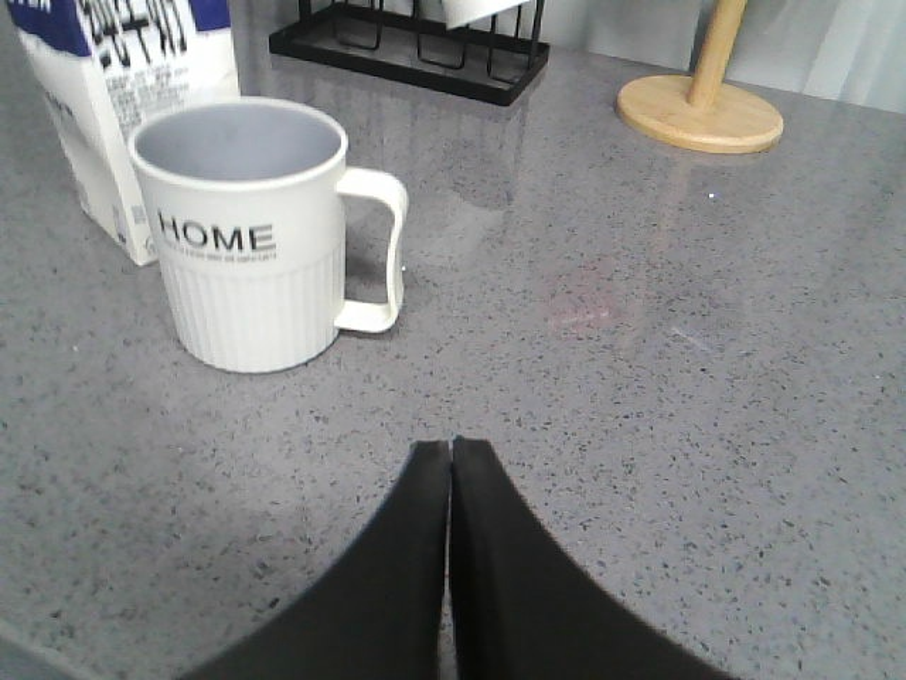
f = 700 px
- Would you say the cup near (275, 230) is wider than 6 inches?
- No
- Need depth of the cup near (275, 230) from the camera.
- 26.8 centimeters from the camera.
